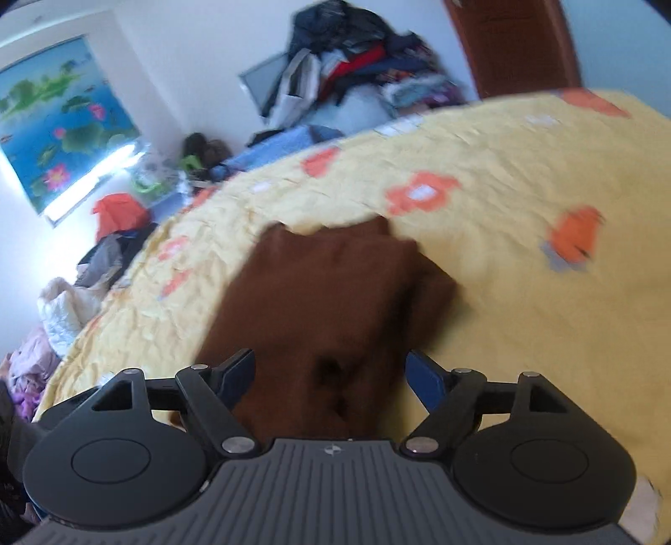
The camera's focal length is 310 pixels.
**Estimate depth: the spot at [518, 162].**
~13.3 inches

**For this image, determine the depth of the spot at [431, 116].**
~23.1 inches

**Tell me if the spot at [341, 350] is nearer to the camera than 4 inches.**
No

